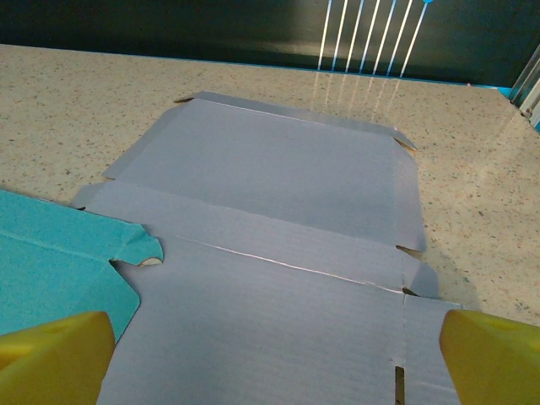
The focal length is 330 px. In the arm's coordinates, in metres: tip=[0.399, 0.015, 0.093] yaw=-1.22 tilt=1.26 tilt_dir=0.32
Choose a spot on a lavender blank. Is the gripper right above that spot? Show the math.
Lavender blank: at (270, 253)
Going straight down, the gripper lands: below the image
Gap right in the image ≈ 0.004 m
Gap up in the image ≈ 0.087 m
Image right, in the arm's axes = (cos(yaw), sin(yaw)) = (cos(-1.22), sin(-1.22)) = (0.344, -0.939)
Image up, in the arm's axes = (-sin(yaw), cos(yaw)) = (0.939, 0.344)
Move = gap right × image right + gap up × image up = 0.004 × (0.344, -0.939) + 0.087 × (0.939, 0.344) = (0.083, 0.026) m
Target = tip + move = (0.399, 0.015) + (0.083, 0.026) = (0.482, 0.041) m
Length of the move = √(0.083² + 0.026²) = 0.087 m
Lined up (within 0.02 m)? 0.087 ≥ 0.02, so no
